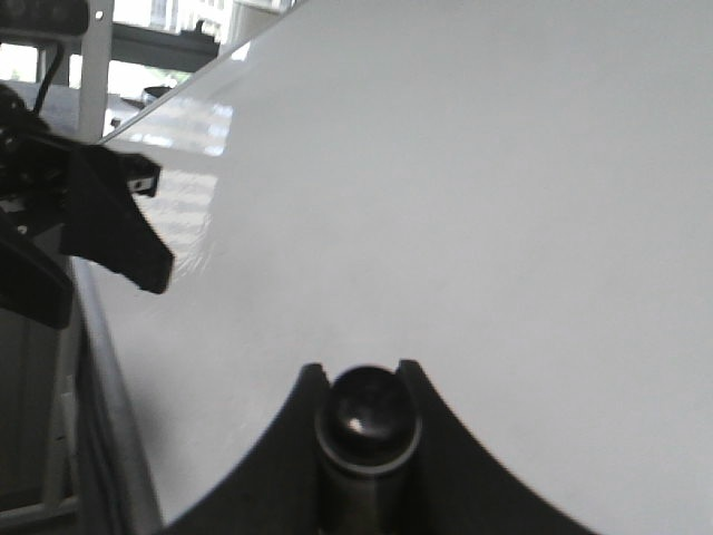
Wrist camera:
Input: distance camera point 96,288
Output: It's 0.580 meters away.
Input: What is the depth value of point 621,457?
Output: It's 0.284 meters away.
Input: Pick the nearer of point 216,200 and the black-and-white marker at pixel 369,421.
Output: Going with the black-and-white marker at pixel 369,421.
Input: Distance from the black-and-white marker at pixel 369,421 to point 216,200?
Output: Around 0.542 meters, point to point.
